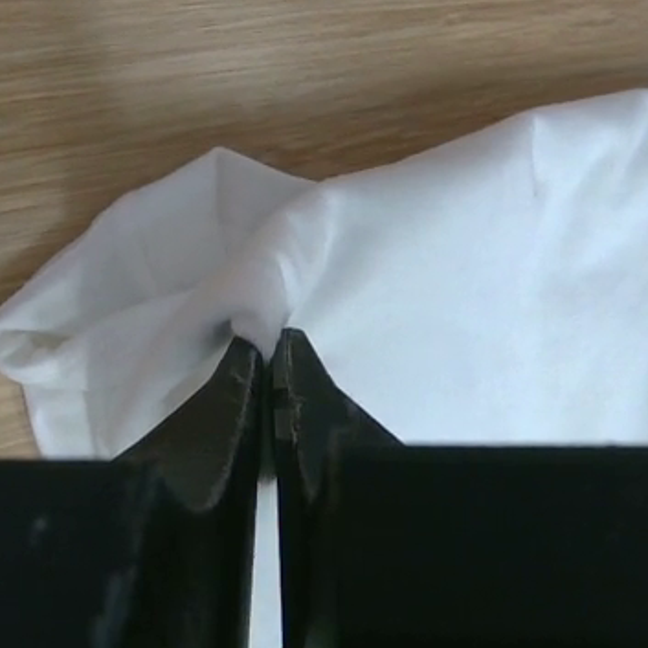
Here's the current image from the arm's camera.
Measured from the fingertips, the white cloth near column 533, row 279 is 0.119 meters away.
